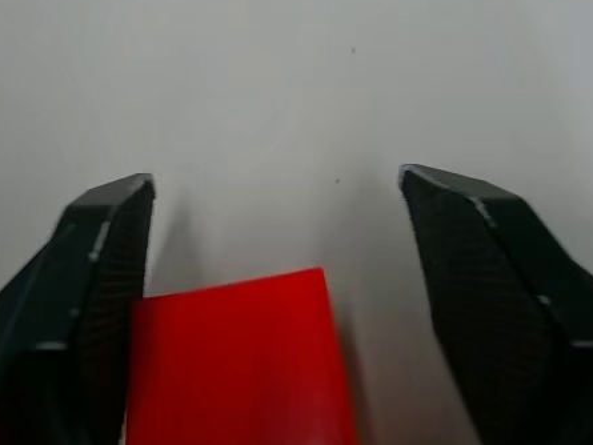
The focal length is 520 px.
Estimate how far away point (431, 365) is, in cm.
8.1
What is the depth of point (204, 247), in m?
0.109
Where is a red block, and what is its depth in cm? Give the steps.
Pixel: (241, 372)
Opposite edges: (131, 369), (344, 369)
Size in pixels = 344 - 131 = 213 px
True size ≈ 3.0 cm
Depth = focal length · true size / size in pixels = 520 · 3.0 / 213 = 7.3 cm
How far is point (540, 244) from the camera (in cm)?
6.6
